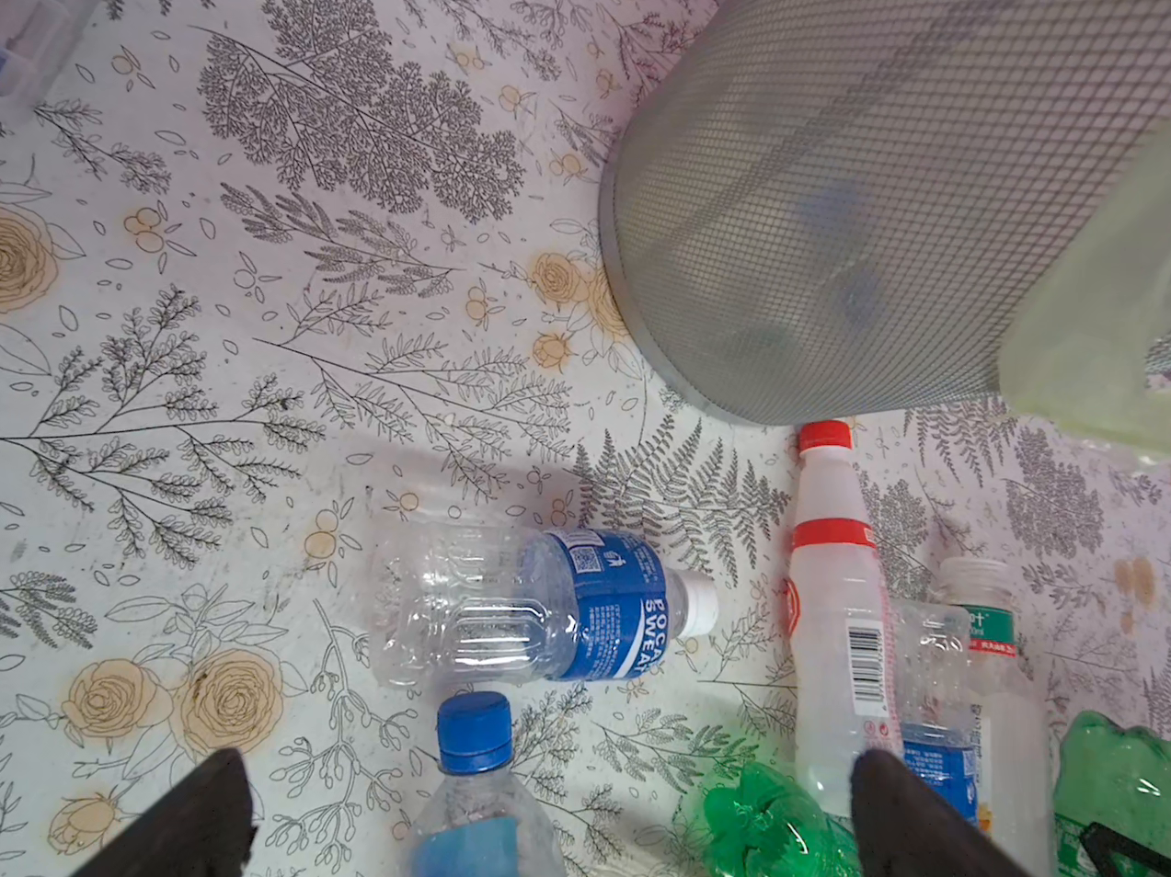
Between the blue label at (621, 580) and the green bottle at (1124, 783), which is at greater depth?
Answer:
The green bottle, it's more distant.
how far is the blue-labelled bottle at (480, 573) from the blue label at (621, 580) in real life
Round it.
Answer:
Just about 0.07 metres.
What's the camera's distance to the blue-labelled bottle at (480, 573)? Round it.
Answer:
0.30 metres.
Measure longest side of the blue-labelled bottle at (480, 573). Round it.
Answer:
My estimate is 0.16 metres.
